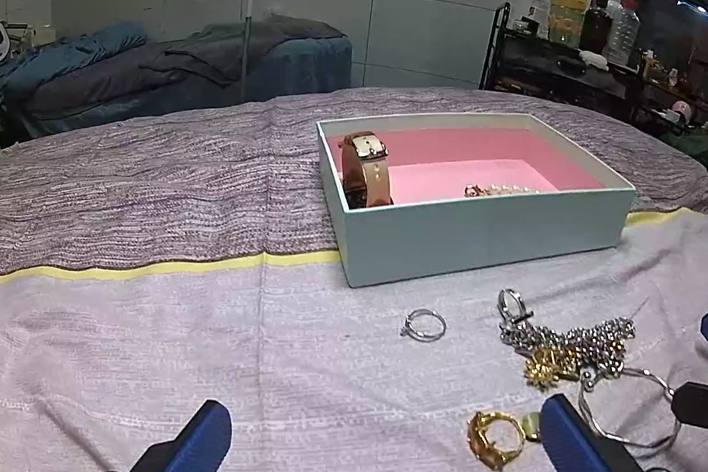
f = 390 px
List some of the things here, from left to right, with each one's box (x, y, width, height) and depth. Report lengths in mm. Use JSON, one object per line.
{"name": "light blue box", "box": [318, 113, 318, 174], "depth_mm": 207}
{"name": "brown leather watch", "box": [339, 133, 53, 76], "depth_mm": 240}
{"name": "gold ring", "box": [467, 412, 59, 59], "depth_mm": 143}
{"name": "silver chain necklace", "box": [497, 289, 184, 168], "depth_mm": 178}

